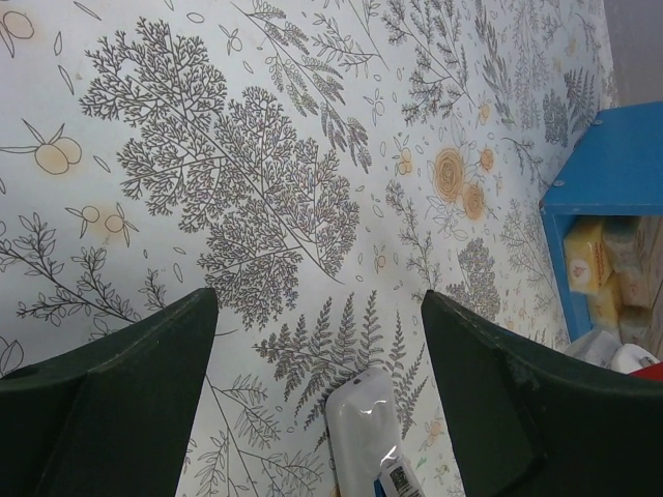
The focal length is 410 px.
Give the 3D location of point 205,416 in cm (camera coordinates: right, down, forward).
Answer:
(-5.6, 7.8, 19.1)

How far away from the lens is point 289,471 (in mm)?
228

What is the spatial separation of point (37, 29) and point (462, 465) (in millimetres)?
194

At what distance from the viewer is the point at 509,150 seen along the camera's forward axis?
0.354 meters

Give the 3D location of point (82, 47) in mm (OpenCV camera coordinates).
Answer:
(-88, -75, 146)

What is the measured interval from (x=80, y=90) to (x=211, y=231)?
0.240ft

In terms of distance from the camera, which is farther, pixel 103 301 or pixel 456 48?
pixel 456 48

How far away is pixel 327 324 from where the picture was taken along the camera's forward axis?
0.773 ft

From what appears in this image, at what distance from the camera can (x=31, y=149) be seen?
0.139m

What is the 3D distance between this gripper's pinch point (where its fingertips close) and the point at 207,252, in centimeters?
6.4

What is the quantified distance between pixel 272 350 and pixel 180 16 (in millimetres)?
160

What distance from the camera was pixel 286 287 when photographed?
0.214 m

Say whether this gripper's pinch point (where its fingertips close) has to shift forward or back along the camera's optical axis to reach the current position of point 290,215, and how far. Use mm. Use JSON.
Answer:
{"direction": "forward", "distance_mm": 62}

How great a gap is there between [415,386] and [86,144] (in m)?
0.256

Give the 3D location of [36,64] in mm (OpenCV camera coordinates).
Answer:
(-99, -65, 138)

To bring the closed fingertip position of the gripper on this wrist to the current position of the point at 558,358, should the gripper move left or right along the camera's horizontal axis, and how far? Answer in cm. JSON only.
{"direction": "right", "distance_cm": 5.2}

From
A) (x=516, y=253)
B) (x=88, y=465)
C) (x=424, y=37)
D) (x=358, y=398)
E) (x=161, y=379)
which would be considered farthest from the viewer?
(x=516, y=253)

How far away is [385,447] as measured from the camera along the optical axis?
24.7 cm

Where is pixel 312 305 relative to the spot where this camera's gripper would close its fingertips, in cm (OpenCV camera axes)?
(-0.5, 1.2, 7.7)

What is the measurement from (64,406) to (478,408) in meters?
0.088

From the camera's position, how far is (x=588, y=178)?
0.398 meters

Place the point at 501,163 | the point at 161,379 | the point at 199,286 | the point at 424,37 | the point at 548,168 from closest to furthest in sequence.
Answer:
the point at 161,379 → the point at 199,286 → the point at 424,37 → the point at 501,163 → the point at 548,168

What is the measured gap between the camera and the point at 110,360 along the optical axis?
83 millimetres

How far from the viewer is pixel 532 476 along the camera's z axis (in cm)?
7.5

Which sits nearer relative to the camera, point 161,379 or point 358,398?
point 161,379

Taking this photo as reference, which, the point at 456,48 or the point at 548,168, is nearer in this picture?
the point at 456,48

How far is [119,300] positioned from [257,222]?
0.232ft
